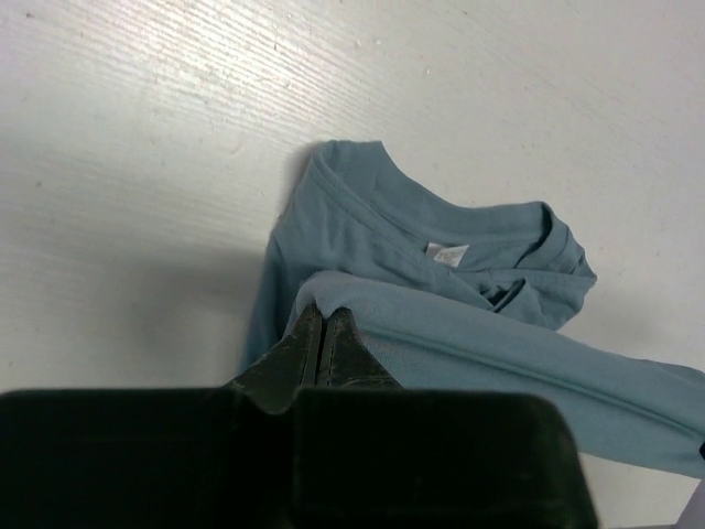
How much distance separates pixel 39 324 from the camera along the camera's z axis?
21.6 centimetres

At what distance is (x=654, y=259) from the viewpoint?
387 mm

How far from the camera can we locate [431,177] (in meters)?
0.27

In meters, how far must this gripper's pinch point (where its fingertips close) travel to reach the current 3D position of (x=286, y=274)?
0.10

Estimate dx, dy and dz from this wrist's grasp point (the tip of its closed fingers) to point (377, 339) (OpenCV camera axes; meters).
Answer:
(0.018, 0.010, 0.012)

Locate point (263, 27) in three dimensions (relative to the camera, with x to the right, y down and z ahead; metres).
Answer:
(-0.040, -0.120, 0.213)

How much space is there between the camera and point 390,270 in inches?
10.51

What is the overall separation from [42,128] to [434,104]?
0.673ft

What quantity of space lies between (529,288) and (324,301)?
0.21m

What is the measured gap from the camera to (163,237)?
8.86 inches

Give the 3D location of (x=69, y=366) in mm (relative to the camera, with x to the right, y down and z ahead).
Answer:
(-146, 52, 227)

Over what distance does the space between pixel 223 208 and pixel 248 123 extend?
0.05 meters

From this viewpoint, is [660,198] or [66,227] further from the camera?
[660,198]

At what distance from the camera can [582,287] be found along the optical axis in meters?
0.32

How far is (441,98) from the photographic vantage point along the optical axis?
0.26m

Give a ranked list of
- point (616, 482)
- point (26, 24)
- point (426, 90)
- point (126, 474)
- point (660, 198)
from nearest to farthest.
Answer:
point (126, 474) → point (26, 24) → point (426, 90) → point (660, 198) → point (616, 482)

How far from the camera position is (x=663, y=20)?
1.004 ft

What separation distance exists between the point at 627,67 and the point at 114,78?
1.093ft

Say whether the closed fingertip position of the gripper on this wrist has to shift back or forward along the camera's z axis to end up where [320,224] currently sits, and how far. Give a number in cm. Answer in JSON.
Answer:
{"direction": "forward", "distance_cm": 9.0}

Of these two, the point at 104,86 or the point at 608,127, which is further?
the point at 608,127

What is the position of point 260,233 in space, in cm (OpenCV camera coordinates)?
(-4.7, -2.0, 24.4)

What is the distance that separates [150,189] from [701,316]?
1.741ft

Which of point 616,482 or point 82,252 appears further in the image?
point 616,482

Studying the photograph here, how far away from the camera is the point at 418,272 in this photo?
27.1cm

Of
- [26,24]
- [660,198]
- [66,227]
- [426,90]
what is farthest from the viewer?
[660,198]

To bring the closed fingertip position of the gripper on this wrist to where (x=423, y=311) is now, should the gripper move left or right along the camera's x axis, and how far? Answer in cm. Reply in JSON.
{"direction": "right", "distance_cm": 3.7}

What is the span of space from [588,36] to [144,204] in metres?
0.30
